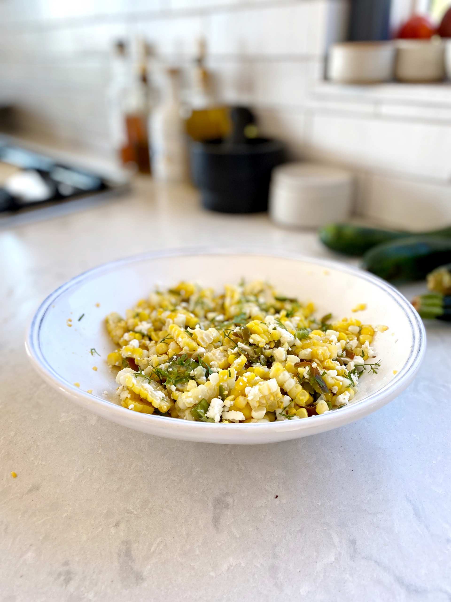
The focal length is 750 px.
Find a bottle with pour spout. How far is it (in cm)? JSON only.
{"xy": [169, 135], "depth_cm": 170.3}
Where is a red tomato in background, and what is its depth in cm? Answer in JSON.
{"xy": [417, 28], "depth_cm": 142.0}
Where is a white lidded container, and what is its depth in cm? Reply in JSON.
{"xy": [310, 194], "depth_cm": 140.5}
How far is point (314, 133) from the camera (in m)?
1.551
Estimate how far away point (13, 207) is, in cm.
155.1
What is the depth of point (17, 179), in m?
1.736
